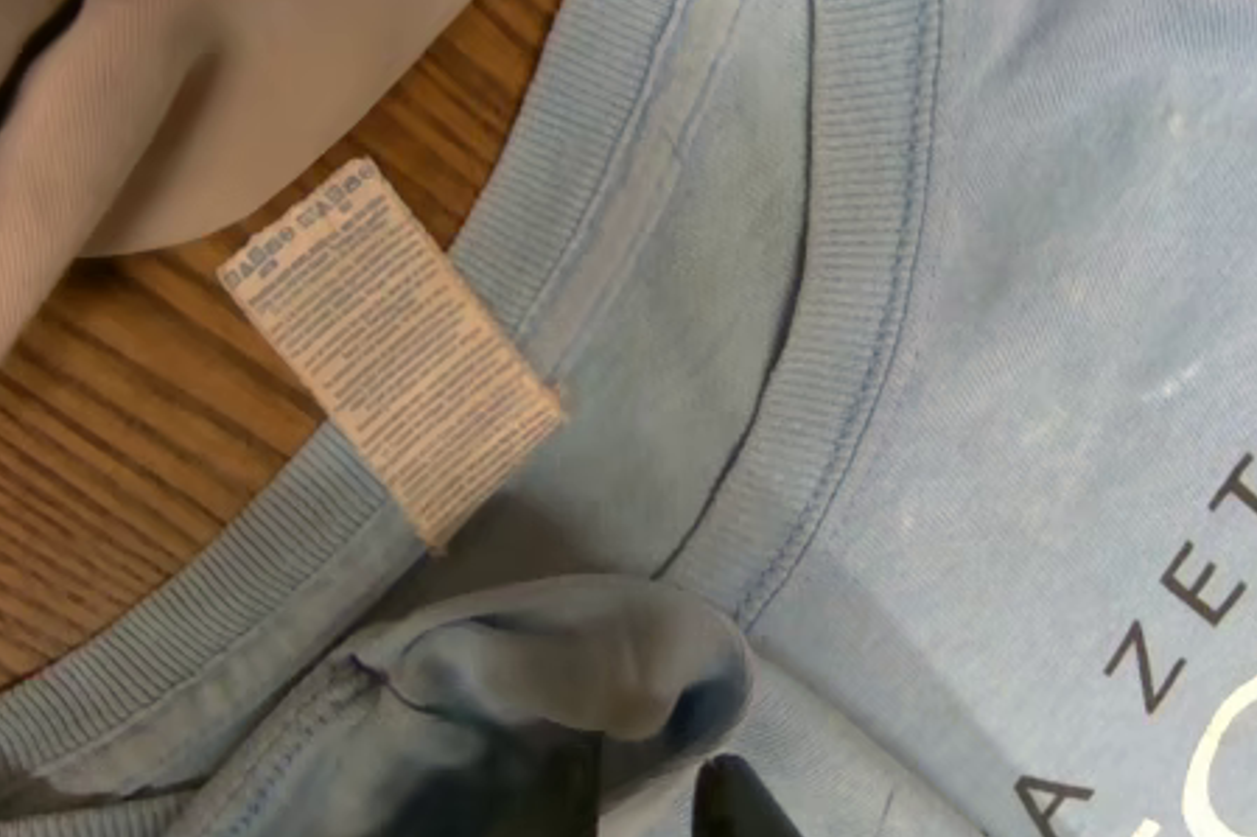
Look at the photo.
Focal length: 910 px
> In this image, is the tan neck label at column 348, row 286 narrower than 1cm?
no
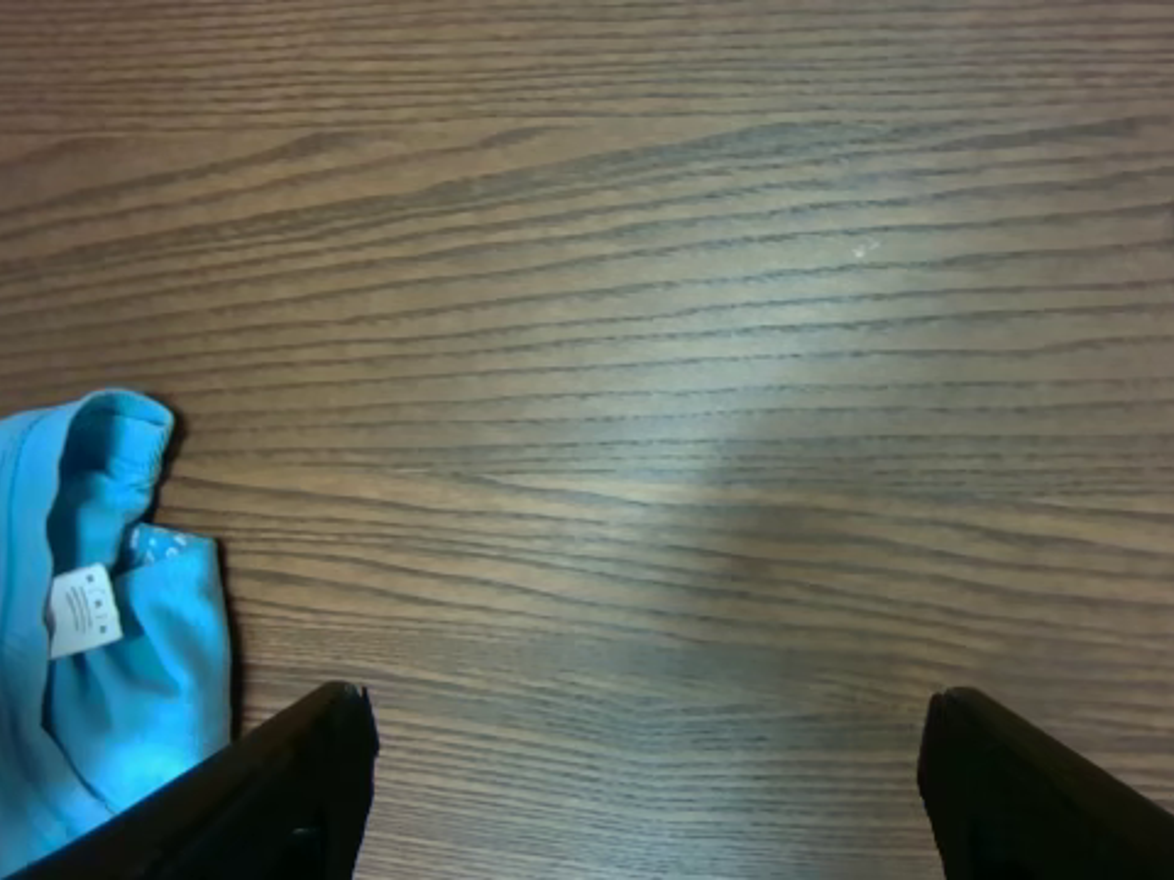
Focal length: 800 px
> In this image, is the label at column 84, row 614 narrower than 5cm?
yes
